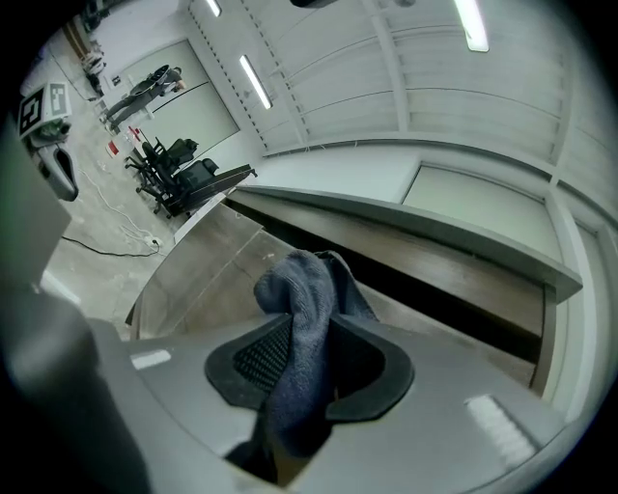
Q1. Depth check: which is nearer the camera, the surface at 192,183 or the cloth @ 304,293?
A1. The cloth @ 304,293.

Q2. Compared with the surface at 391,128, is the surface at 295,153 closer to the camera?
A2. No.

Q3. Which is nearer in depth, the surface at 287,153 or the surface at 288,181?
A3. The surface at 288,181.

